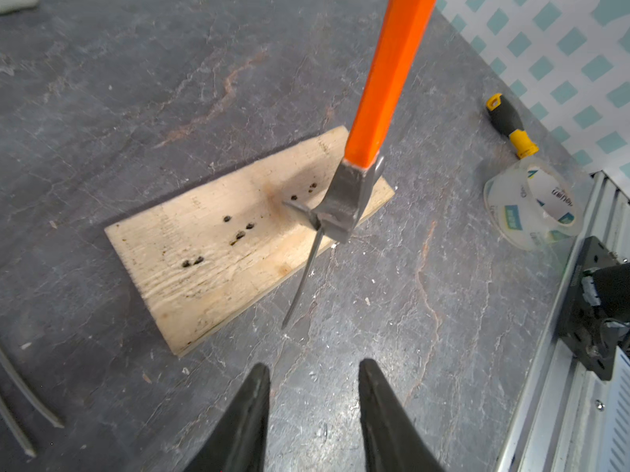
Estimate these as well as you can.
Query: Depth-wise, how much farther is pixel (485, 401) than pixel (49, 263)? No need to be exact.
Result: around 7 centimeters
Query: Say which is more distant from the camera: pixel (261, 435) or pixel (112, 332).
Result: pixel (112, 332)
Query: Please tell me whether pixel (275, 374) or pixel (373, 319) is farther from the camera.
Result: pixel (373, 319)
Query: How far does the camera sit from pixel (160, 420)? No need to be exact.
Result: around 16 centimeters
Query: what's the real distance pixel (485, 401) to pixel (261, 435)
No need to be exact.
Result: around 24 centimeters
